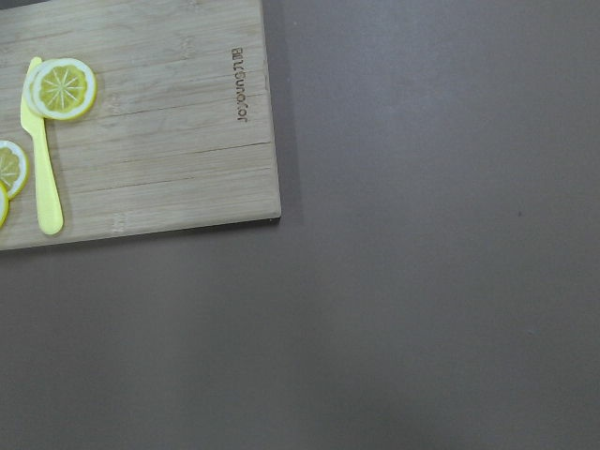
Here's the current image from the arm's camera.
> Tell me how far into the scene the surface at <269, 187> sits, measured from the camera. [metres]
around 0.372 metres
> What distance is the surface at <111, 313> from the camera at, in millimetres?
around 392 millimetres
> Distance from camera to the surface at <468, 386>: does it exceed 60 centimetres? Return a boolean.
false
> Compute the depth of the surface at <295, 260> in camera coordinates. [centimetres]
around 37.7 centimetres
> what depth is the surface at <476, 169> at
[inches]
around 14.5 inches
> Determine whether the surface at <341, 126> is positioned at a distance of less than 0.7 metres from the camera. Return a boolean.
true
